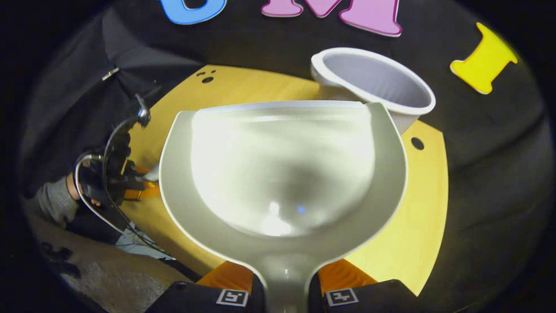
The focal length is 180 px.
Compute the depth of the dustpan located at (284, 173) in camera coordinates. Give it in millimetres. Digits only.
161
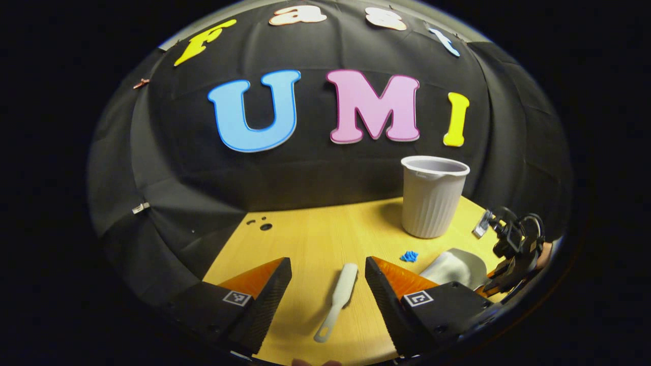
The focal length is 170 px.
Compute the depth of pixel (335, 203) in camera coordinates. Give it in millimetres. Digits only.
623
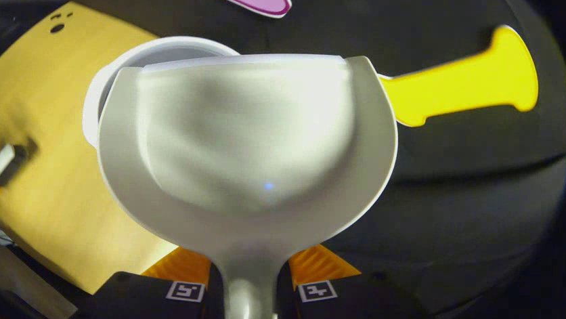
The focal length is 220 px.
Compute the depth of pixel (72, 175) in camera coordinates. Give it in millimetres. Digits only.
286
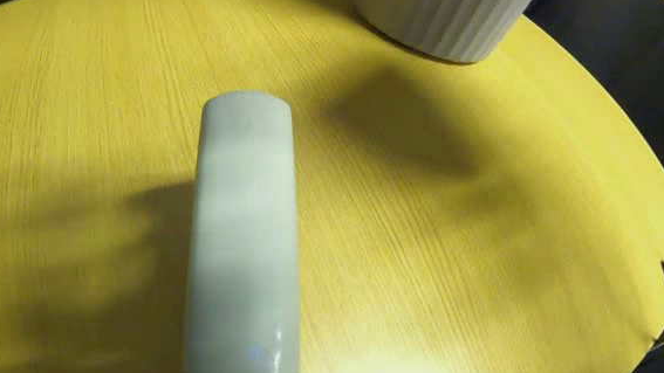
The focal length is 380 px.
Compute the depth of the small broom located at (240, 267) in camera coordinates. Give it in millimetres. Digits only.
99
